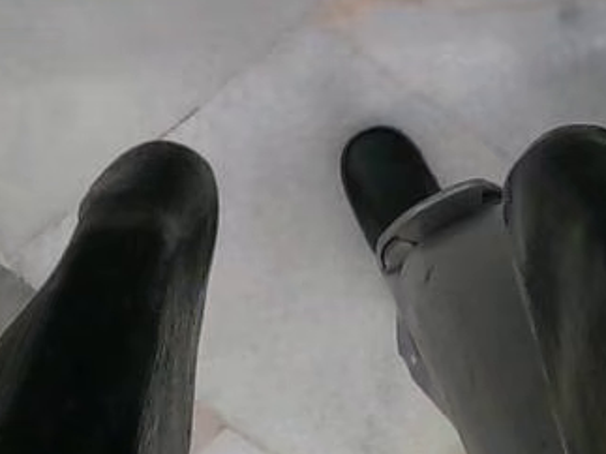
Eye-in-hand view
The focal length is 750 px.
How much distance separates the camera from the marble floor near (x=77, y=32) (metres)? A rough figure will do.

0.62

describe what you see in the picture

dark rounded finger-like parts and a grey piece reach into view over a pale tiled floor.

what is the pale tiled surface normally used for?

it looks like a floor, which is for walking and standing things on.

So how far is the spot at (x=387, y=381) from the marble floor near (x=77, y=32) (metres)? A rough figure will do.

0.39

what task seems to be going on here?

no clear task is visible, since the gripper doesn't seem to be holding anything.

